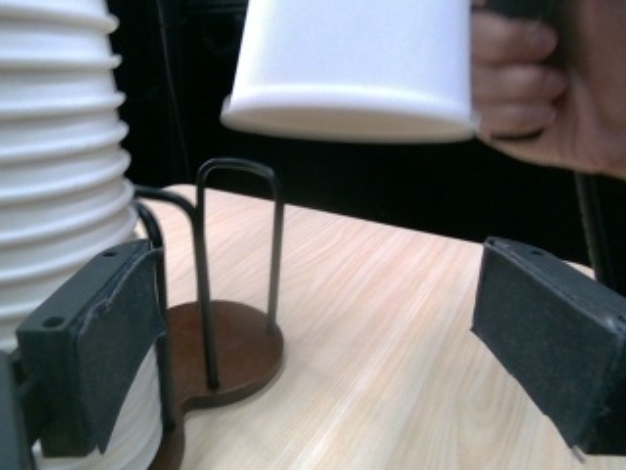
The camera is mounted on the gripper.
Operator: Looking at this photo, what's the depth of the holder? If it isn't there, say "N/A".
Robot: I'd estimate 0.290 m.
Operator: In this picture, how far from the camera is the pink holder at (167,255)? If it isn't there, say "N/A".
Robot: N/A
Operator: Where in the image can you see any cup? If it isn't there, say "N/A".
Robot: (357,63)
